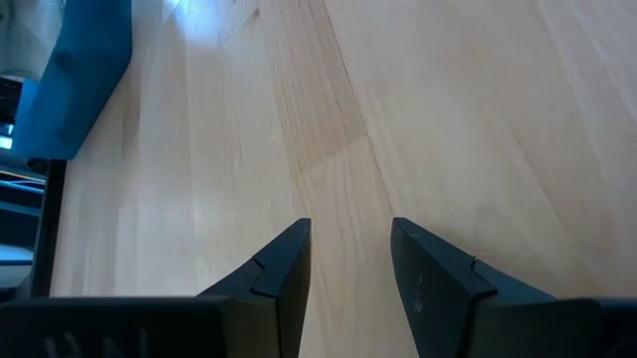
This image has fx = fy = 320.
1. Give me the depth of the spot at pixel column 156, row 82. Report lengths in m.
0.316 m
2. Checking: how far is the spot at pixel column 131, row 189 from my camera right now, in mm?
307 mm
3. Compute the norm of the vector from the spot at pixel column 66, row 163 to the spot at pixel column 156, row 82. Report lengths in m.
0.338 m
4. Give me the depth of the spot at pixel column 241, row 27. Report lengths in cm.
22.4 cm
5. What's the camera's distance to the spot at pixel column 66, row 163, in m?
0.524 m
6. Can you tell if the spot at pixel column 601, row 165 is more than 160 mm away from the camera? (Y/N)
N
